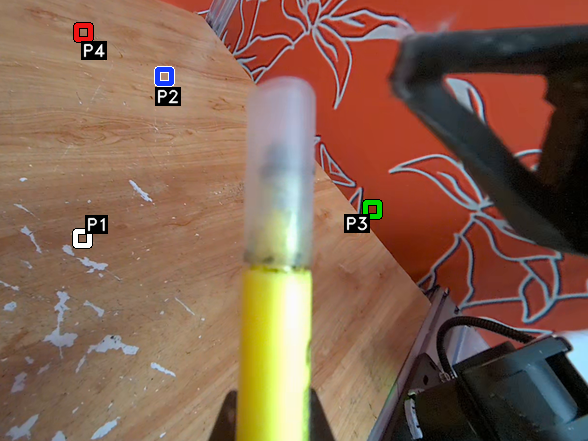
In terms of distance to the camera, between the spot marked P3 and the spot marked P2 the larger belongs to the spot marked P3.
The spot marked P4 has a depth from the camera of 392 millimeters.
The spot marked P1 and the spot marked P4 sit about 303 millimeters from each other.
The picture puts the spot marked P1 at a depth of 237 millimeters.
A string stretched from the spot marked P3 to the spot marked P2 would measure 441 millimeters.
